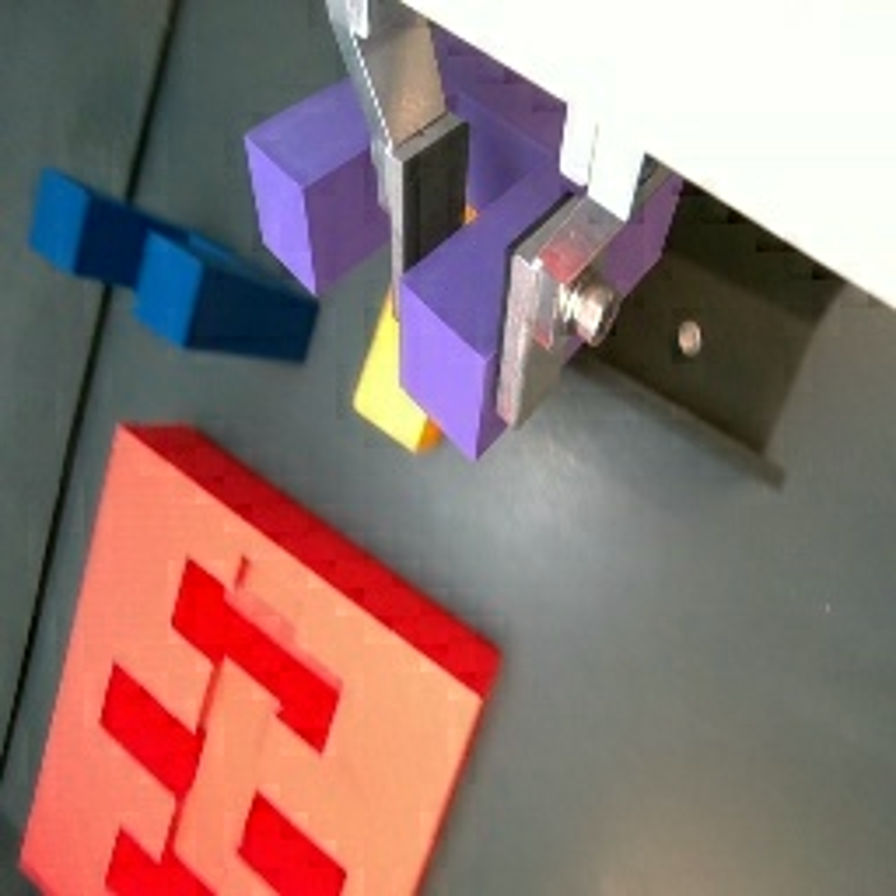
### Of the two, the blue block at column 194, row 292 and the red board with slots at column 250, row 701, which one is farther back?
red board with slots

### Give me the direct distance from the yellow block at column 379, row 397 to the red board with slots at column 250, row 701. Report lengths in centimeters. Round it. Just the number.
15

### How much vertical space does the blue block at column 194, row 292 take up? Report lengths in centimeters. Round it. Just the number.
10

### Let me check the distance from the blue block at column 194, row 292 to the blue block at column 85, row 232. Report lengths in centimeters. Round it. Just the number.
7

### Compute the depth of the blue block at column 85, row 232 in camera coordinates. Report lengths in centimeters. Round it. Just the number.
26

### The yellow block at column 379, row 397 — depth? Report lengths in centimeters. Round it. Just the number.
28

